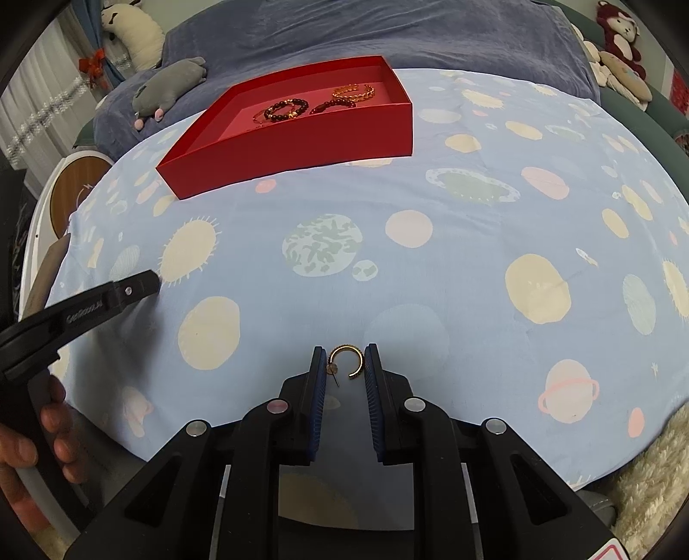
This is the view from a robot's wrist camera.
Question: Estimate, in the real 3D scene, the distance from the surface at (353, 409) to the surface at (541, 227). Answer in cm. No need to be exact.
Answer: 17

Question: The surface at (326, 360) from the surface at (423, 152), distance? Answer in cm. No need to be exact.
Answer: 19

Question: The surface at (347, 98) to the surface at (200, 239), how far? Answer in cm. No need to be exact.
Answer: 25

Question: depth of the surface at (326, 360)
Answer in cm. No need to be exact.
Answer: 12

Question: Which one's nearer, the surface at (347, 98) or the surface at (426, 354)?
Answer: surface at (426, 354)

Question: Range to the surface at (541, 227)? Answer in cm. No need to be exact.
Answer: 15

Question: Verify: the surface at (423, 152) has smaller depth from the camera than the surface at (353, 409). (yes/no)
Answer: no

